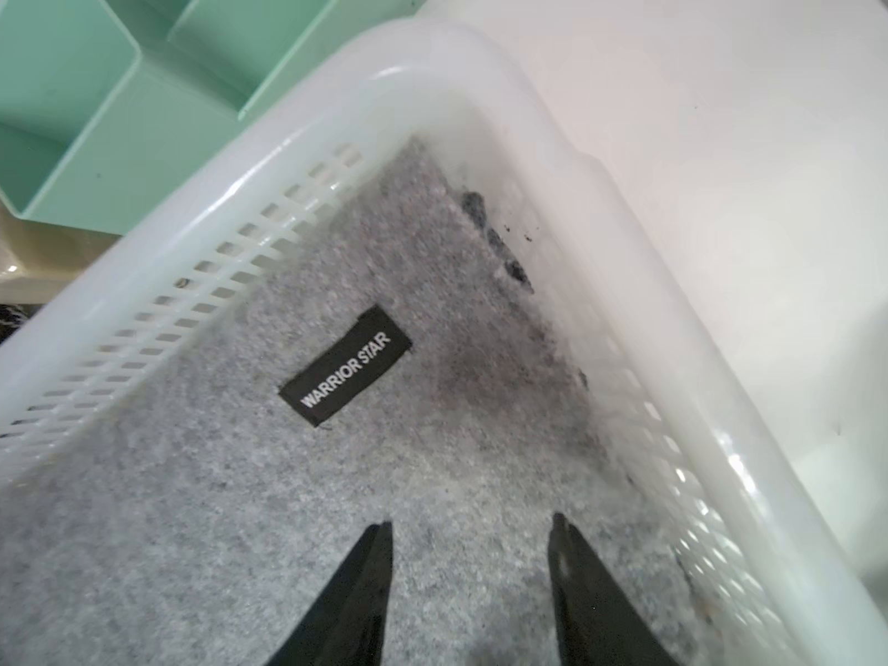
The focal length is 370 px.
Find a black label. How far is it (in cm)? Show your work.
Pixel: (374, 343)
Edges: (297, 412), (395, 324)
Apparent span = sqrt((395 - 297)^2 + (412 - 324)^2) = 132 px
Physical span ≈ 4.8 cm
Distance from the camera = focal length * physical span / apparent span = 370 * 4.8 / 132 = 13.5 cm
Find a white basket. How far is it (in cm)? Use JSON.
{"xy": [419, 79], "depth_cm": 10.0}
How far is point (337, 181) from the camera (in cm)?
12.6
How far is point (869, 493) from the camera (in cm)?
17.8
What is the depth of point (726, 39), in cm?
18.1
